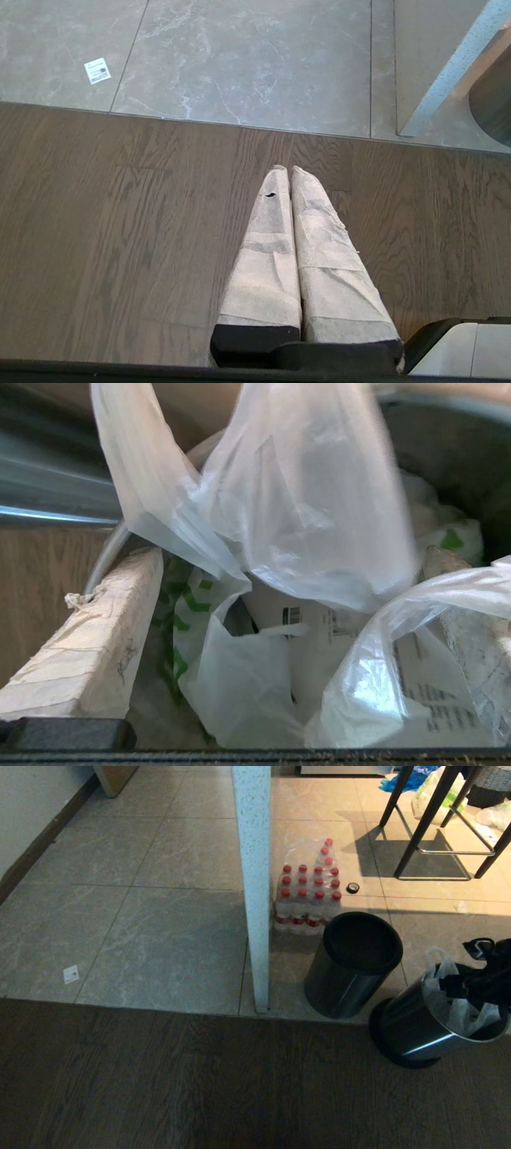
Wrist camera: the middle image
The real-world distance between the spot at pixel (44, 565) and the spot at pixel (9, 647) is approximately 14.7 cm.
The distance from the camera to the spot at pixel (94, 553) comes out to 46.4 cm.
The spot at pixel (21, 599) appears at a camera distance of 49.8 cm.
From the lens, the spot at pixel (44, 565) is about 48.1 cm away.
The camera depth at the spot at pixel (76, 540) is 46.4 cm.
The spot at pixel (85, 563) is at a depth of 46.9 cm.
